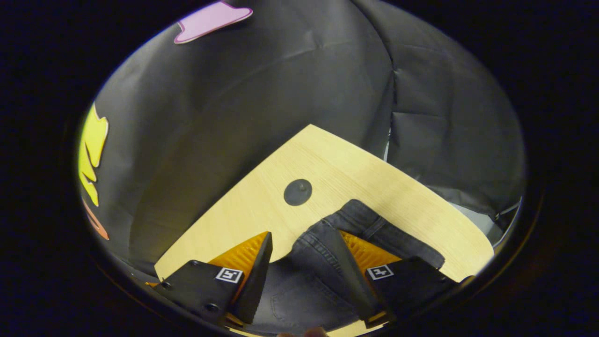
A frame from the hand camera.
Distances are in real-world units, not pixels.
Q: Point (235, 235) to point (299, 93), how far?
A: Approx. 38.9cm.
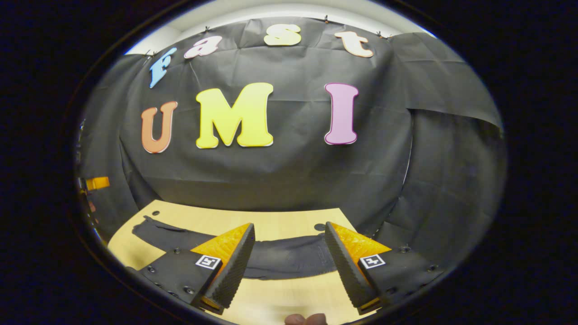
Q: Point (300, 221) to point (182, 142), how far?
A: Approx. 68.6cm.
